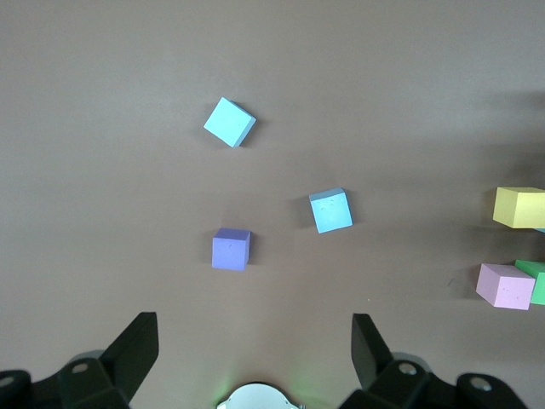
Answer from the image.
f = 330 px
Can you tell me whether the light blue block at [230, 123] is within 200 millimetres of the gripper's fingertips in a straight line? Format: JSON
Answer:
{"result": false}
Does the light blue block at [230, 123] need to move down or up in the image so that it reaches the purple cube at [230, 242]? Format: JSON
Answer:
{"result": "down"}
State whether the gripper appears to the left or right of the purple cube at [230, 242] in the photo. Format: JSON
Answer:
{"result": "right"}
